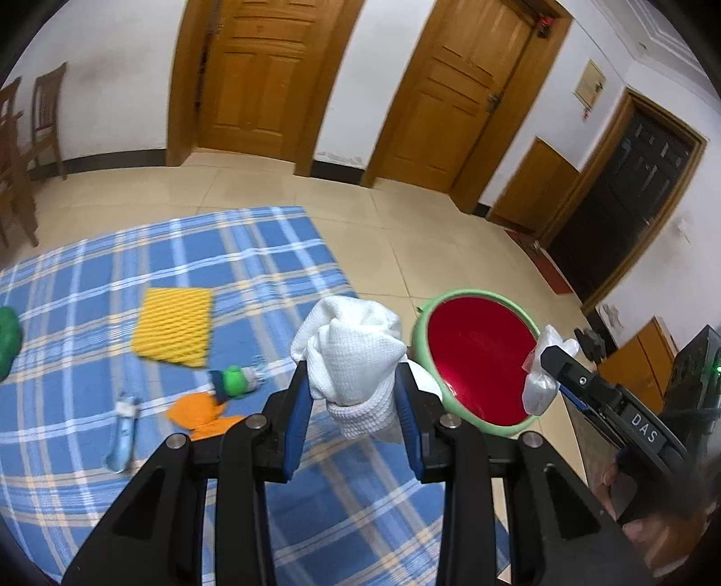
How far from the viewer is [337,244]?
1.281 metres

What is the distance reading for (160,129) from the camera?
114.1 cm

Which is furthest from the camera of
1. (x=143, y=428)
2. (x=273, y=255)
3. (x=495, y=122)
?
(x=495, y=122)

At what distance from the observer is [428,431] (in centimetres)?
7.1

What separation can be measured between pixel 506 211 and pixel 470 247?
80.9 centimetres

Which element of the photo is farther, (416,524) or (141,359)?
(141,359)

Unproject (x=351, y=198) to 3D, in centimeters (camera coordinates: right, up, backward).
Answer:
(-3.5, 61.1, -162.5)

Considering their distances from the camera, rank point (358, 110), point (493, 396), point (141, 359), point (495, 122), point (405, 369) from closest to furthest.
1. point (405, 369)
2. point (141, 359)
3. point (493, 396)
4. point (358, 110)
5. point (495, 122)

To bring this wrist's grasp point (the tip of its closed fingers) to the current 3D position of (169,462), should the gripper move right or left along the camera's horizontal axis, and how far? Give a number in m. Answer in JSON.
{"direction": "left", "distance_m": 0.048}

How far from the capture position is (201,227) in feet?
1.055

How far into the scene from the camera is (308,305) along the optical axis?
0.294 metres

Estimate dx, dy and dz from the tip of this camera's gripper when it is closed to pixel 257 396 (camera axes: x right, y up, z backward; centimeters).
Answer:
(-8.5, -4.8, -8.3)

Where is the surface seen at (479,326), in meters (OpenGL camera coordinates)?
(0.224, -0.051, -0.474)

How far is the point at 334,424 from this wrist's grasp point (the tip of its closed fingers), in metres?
0.115

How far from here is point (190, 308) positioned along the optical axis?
0.228 metres

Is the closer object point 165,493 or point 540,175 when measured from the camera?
point 165,493

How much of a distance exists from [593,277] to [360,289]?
223.3 cm

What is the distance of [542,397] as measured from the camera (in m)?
0.155

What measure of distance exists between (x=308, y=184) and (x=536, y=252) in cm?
201.3

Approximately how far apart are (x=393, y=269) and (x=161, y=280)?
3.646 ft

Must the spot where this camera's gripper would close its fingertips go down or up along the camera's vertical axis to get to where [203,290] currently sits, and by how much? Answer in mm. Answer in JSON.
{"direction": "up", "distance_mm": 43}

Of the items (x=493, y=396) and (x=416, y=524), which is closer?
(x=416, y=524)

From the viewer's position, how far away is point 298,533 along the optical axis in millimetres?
148

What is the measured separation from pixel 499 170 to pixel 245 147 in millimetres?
1895

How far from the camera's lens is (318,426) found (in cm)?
21.3

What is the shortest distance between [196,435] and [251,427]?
139 millimetres

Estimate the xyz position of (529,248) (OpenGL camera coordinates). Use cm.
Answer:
(155.2, 44.9, -213.3)
